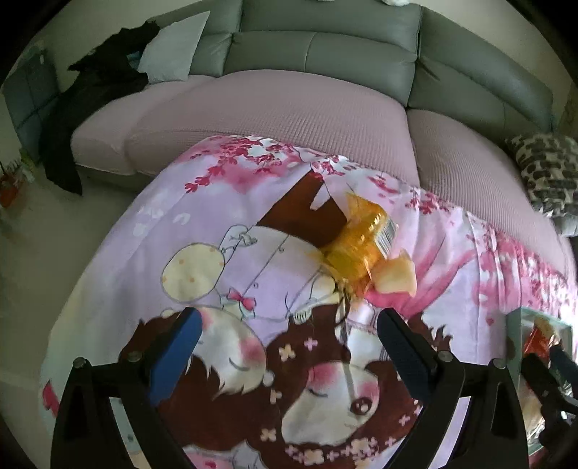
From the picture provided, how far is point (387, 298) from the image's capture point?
0.200 meters

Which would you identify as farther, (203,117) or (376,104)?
(376,104)

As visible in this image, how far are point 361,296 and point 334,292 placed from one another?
2.7 centimetres

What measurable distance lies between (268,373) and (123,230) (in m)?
0.235

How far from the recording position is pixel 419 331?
0.182 meters

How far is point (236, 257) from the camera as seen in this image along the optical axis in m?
0.207

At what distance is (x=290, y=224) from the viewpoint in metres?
0.232

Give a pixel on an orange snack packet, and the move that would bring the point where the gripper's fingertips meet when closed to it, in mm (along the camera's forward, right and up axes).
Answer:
(358, 244), offset (42, 57, 38)

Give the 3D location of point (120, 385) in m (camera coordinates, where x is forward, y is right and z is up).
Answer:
(0.048, -0.056, -0.046)

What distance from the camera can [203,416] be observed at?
0.440 ft

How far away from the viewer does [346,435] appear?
13.3 centimetres

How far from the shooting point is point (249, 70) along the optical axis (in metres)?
0.651

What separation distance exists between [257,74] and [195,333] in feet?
2.688

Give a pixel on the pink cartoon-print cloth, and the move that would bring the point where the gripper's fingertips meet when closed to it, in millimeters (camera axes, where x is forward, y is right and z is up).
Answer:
[253, 274], offset (69, -31, 11)

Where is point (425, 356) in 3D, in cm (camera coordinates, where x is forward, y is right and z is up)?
(6.6, 5.2, -4.1)

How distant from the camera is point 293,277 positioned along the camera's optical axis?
0.201 meters

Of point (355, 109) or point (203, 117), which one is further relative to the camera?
point (355, 109)

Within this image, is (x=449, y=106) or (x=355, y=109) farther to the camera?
(x=449, y=106)

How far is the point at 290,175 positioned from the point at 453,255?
236 millimetres
